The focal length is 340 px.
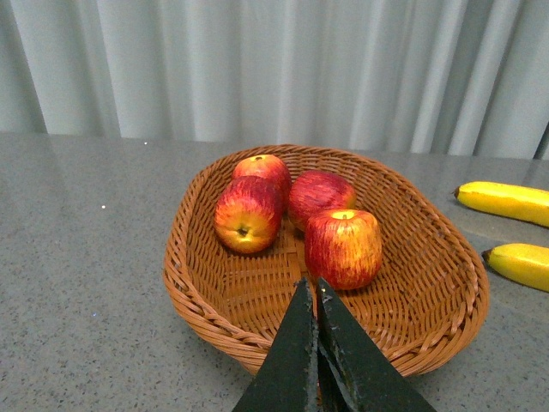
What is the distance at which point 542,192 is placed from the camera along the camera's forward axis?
43.1 cm

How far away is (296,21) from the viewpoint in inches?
21.95

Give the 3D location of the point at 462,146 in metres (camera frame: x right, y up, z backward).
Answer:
(0.362, 0.125, -0.653)

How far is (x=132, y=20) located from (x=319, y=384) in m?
0.670

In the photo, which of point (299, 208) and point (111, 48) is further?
point (111, 48)

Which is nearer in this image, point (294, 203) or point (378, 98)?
point (294, 203)

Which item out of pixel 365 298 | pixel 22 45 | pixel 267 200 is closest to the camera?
pixel 365 298

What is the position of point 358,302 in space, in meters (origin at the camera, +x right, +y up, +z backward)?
(0.071, -0.076, -0.285)

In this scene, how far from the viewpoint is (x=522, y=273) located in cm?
32.4

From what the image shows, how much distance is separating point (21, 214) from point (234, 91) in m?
0.402

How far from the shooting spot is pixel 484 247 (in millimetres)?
387

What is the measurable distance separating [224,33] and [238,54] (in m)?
0.045

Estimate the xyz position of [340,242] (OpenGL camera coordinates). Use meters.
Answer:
(0.051, -0.024, -0.266)

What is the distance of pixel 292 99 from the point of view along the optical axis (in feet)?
2.042

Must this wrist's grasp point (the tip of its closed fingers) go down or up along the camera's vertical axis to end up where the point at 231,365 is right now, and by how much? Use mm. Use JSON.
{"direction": "down", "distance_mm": 88}

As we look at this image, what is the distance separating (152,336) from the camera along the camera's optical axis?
0.264 metres

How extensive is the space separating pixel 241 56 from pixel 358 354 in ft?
2.111

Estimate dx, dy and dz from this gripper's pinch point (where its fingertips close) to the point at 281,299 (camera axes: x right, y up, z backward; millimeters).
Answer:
(-3, -52, -186)

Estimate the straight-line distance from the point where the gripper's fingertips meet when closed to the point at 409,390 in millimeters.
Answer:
45

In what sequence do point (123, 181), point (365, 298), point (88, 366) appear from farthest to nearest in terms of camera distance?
point (123, 181), point (365, 298), point (88, 366)

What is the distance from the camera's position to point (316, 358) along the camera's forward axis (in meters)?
0.079

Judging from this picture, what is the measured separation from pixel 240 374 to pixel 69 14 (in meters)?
0.678

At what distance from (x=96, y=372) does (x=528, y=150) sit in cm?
76.7

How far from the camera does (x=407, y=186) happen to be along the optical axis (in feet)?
1.178

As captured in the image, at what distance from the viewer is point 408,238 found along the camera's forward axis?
32.7 centimetres

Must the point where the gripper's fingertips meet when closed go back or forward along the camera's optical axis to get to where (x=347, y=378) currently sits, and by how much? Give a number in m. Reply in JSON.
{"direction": "back", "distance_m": 0.038}

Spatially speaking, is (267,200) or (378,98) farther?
(378,98)
